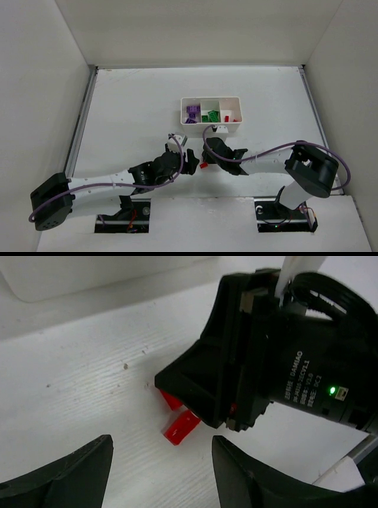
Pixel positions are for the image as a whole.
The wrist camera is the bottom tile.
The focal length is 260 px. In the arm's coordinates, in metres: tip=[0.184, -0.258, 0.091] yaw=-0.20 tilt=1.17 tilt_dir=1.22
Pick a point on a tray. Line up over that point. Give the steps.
Tray: pixel (96, 274)
Going straight down, the gripper lands at: (135, 454)
Gap right in the image ≈ -0.047 m
Gap up in the image ≈ 0.154 m
Image right, in the arm's axes = (cos(yaw), sin(yaw)) = (cos(-0.20), sin(-0.20)) = (0.980, -0.199)
Image up, in the arm's axes = (-sin(yaw), cos(yaw)) = (0.199, 0.980)
Move = gap right × image right + gap up × image up = -0.047 × (0.980, -0.199) + 0.154 × (0.199, 0.980) = (-0.015, 0.160) m
Target = tip + move = (0.184, -0.258) + (-0.015, 0.160) = (0.169, -0.098) m
Distance to move = √((-0.015)² + 0.160²) = 0.161 m
Already lined up (within 0.02 m)? 0.161 ≥ 0.02, so no
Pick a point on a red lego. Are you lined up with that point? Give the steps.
Red lego: pixel (180, 427)
Going straight down, the gripper lands at: (135, 454)
Gap right in the image ≈ 0.040 m
Gap up in the image ≈ 0.025 m
Image right, in the arm's axes = (cos(yaw), sin(yaw)) = (cos(-0.20), sin(-0.20)) = (0.980, -0.199)
Image up, in the arm's axes = (-sin(yaw), cos(yaw)) = (0.199, 0.980)
Move = gap right × image right + gap up × image up = 0.040 × (0.980, -0.199) + 0.025 × (0.199, 0.980) = (0.044, 0.017) m
Target = tip + move = (0.184, -0.258) + (0.044, 0.017) = (0.228, -0.241) m
Distance to move = √(0.044² + 0.017²) = 0.047 m
Lined up (within 0.02 m)? 0.047 ≥ 0.02, so no
